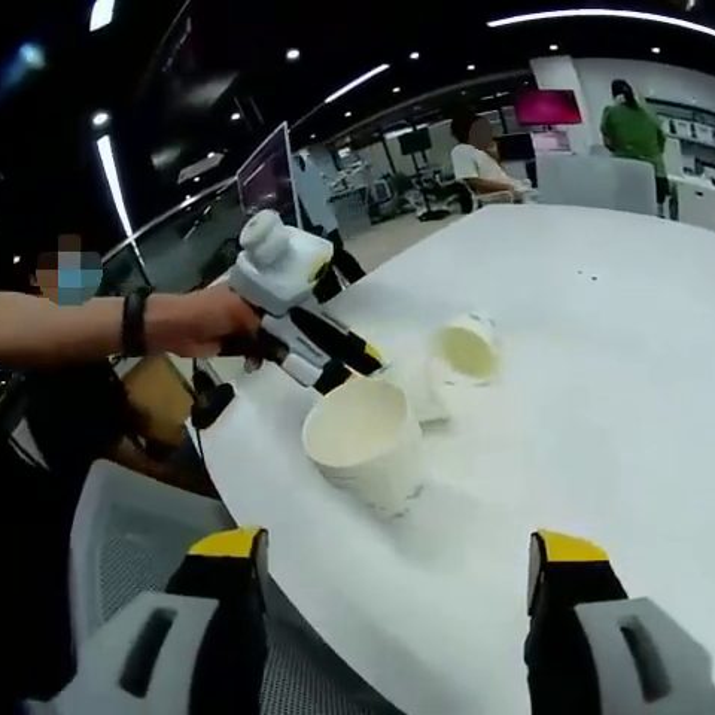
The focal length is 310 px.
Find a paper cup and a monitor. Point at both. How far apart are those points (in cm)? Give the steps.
Paper cup: at (359, 431), depth ≈ 20.8 cm
Monitor: at (413, 142), depth ≈ 324.1 cm
Difference in the image plane ≈ 321.9 cm
Depth difference = 324.1 - 20.8 = 303.3 cm
Total distance = √(difference in the image plane² + depth difference²) = √(321.9² + 303.3²) = 442.3 cm
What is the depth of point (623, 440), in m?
0.226
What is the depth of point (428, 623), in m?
0.173
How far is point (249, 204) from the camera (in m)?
0.626
